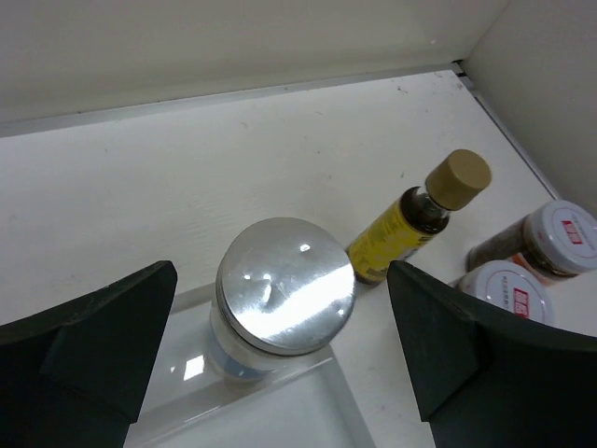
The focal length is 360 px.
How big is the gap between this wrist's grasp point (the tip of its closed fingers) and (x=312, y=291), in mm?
16

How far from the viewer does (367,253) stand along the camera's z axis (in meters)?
0.294

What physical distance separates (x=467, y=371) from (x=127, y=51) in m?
0.366

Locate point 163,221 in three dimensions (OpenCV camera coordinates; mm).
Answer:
(-109, -6, 310)

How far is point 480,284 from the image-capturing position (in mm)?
241

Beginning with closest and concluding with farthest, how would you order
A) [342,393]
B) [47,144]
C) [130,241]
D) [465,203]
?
[465,203]
[342,393]
[130,241]
[47,144]

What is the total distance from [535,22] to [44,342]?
0.607 meters

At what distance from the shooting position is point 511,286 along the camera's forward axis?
0.246 meters

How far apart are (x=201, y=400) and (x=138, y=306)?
0.546 ft

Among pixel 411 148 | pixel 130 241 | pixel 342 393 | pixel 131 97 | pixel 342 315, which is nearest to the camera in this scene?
pixel 342 315

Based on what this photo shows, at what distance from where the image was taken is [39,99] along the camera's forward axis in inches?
13.15

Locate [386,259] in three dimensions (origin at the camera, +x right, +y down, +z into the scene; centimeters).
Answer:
(7.3, 2.4, 28.0)

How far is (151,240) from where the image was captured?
300 millimetres

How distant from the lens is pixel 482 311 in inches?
3.52

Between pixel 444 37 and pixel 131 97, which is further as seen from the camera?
pixel 444 37

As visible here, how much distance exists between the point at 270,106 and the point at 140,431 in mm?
322

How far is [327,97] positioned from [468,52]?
0.284 meters

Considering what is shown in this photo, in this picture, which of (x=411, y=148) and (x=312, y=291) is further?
(x=411, y=148)

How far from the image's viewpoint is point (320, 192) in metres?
0.363

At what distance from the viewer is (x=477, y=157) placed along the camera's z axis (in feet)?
0.694

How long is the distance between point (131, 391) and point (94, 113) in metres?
0.326

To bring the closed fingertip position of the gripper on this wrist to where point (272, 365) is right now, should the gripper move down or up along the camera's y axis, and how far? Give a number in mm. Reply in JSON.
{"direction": "down", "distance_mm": 46}

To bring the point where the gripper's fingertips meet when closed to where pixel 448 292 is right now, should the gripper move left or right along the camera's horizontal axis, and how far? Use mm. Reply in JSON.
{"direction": "right", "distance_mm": 50}

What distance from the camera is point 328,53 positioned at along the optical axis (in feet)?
1.423

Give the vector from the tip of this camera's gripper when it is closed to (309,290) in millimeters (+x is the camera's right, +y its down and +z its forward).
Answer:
(12, 9, 1)

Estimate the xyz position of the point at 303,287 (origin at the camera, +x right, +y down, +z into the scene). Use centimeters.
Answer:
(0.5, 2.4, 15.0)

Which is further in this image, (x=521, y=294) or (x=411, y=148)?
(x=411, y=148)
